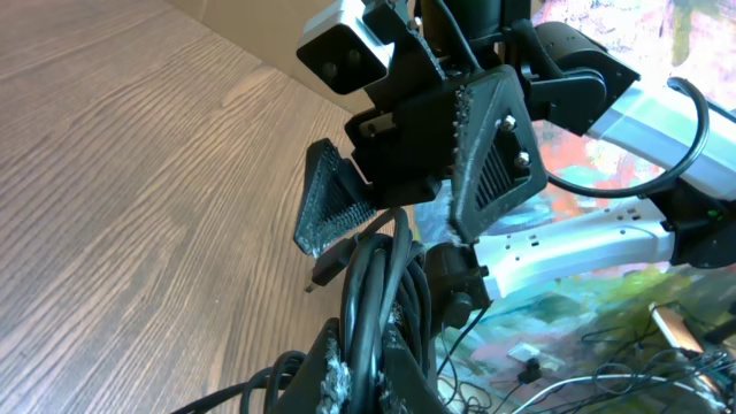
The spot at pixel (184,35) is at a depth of 750 millimetres.
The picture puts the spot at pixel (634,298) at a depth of 1263 millimetres.
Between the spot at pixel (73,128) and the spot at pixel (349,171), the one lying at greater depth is the spot at pixel (73,128).
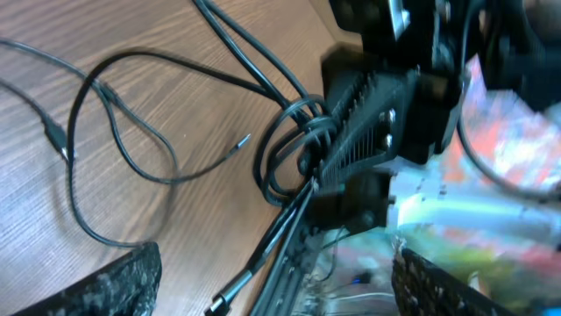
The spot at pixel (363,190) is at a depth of 405 millimetres.
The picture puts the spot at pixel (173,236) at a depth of 346 millimetres.
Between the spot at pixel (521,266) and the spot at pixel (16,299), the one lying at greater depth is the spot at pixel (521,266).
